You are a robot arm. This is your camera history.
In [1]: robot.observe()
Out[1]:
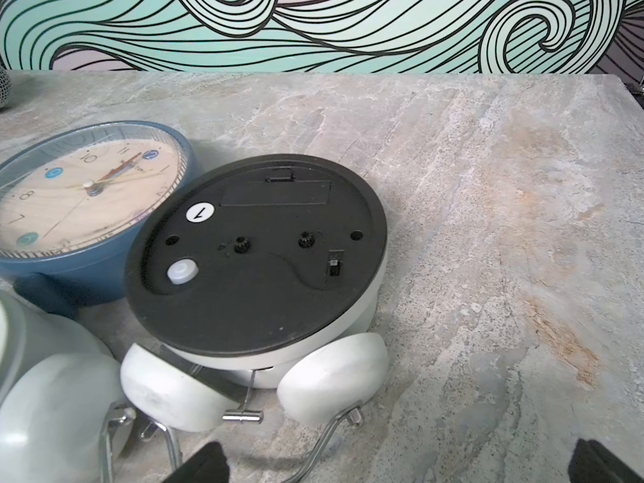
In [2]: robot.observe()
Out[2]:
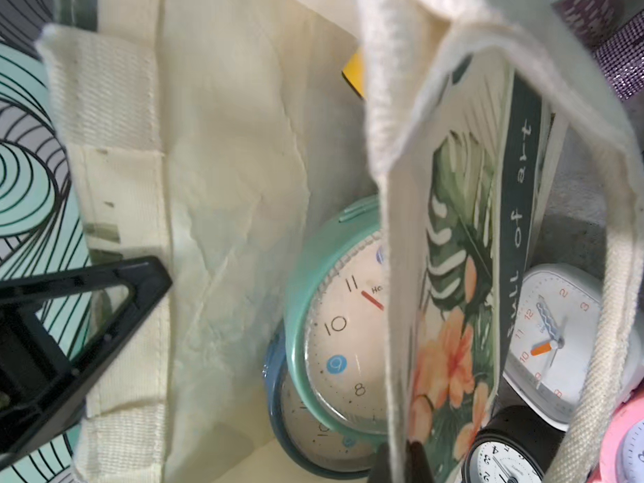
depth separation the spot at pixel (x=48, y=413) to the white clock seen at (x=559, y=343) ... 1.8 inches
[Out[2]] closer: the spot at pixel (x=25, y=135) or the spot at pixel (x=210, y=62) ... the spot at pixel (x=210, y=62)
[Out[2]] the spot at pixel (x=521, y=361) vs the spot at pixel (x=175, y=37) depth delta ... 2.2 inches
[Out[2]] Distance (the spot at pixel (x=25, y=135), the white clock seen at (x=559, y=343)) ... 21.0 inches
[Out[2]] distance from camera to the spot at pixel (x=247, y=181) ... 8.3 inches
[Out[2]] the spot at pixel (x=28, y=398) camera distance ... 6.2 inches
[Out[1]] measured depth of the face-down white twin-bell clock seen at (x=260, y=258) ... 6.8 inches
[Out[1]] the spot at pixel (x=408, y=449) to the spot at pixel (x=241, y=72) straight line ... 15.6 inches
